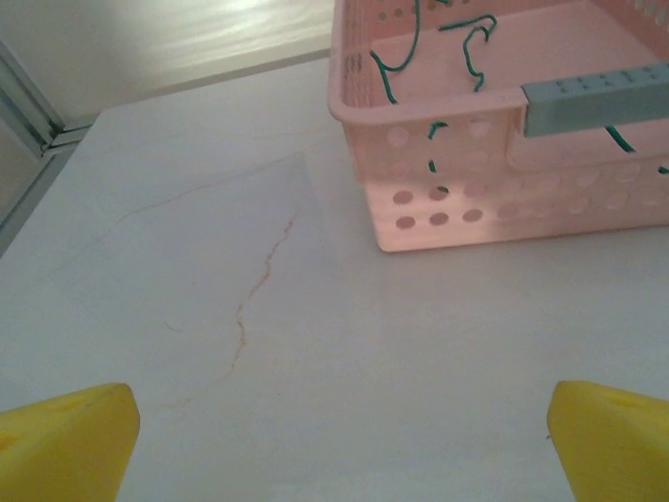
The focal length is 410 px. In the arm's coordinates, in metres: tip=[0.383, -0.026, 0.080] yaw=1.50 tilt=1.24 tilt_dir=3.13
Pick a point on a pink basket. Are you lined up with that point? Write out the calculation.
Pink basket: at (479, 182)
Going straight down, the gripper lands at: (376, 487)
Offset right in the picture ≈ 0.054 m
Offset up in the picture ≈ 0.094 m
Picture right, in the arm's axes = (cos(yaw), sin(yaw)) = (cos(1.50), sin(1.50)) = (0.071, 0.997)
Picture up, in the arm's axes = (-sin(yaw), cos(yaw)) = (-0.997, 0.071)
Move = offset right · picture right + offset up · picture up = 0.054 · (0.071, 0.997) + 0.094 · (-0.997, 0.071) = (-0.090, 0.061) m
New position = tip + move = (0.383, -0.026) + (-0.090, 0.061) = (0.293, 0.035) m
Distance to move = √((-0.090)² + 0.061²) = 0.109 m
Lined up (within 0.02 m)? 0.109 ≥ 0.02, so no
